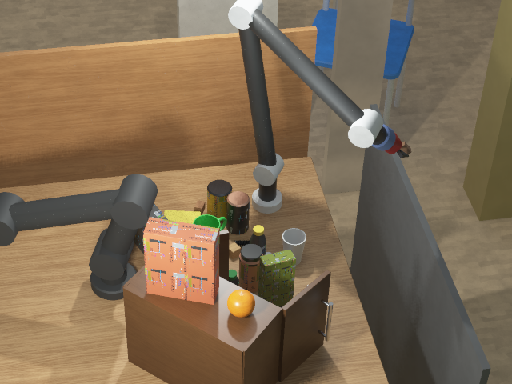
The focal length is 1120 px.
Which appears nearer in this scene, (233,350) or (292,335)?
(233,350)

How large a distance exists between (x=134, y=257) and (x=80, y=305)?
9.07 inches

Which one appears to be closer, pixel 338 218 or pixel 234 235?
pixel 234 235

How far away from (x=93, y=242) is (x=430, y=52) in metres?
2.859

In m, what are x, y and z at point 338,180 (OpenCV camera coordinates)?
(0.354, -0.050, 4.803)

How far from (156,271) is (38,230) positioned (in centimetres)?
74.0

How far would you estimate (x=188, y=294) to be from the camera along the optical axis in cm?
273.0

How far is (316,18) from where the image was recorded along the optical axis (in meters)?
5.029

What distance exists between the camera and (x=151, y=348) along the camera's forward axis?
2.858 metres

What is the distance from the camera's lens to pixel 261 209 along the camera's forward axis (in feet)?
11.098

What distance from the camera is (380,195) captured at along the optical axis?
138.24 inches

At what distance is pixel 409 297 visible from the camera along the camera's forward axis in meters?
3.314

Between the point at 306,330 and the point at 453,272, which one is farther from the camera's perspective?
the point at 453,272

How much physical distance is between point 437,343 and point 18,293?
3.827ft

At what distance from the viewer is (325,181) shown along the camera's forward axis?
4.791 metres

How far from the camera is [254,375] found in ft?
9.052

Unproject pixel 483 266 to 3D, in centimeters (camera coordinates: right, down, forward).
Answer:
(92.2, 30.3, 455.5)
